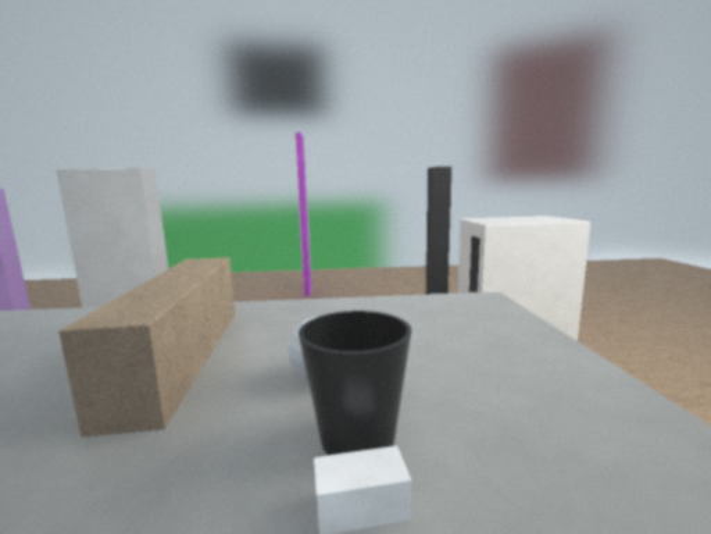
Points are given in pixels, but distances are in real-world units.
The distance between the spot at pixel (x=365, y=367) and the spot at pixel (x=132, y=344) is 0.16 metres.
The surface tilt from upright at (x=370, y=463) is 90°.
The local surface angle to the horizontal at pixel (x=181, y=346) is 90°.
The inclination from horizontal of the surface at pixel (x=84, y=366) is 90°.
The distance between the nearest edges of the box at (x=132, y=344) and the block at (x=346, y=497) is 0.13 metres.
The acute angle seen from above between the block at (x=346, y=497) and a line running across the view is 10°.
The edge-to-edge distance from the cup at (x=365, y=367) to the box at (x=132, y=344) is 0.10 metres.
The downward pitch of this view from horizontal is 12°.
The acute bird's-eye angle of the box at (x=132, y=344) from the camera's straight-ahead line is 6°.
